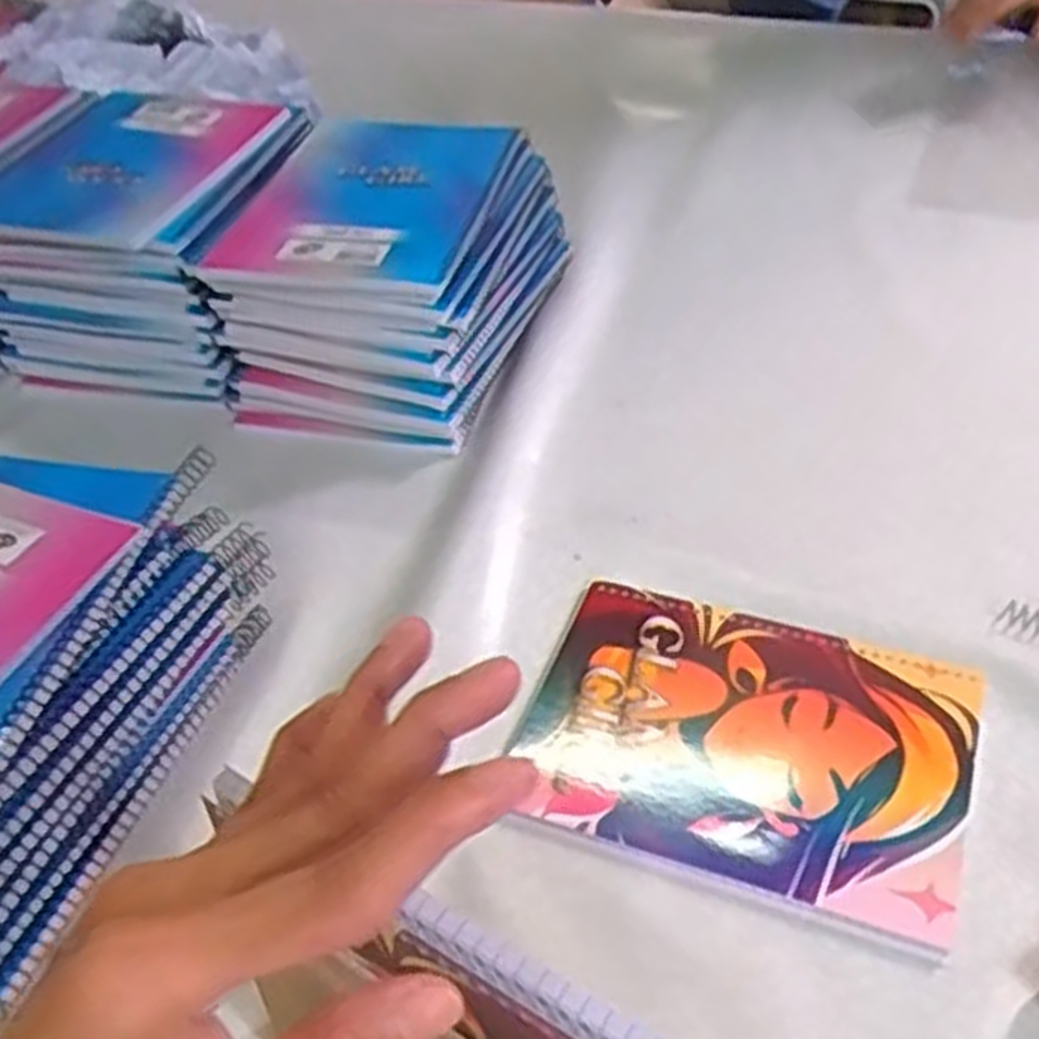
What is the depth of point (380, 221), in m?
0.677
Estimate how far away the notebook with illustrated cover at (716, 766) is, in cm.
50.6
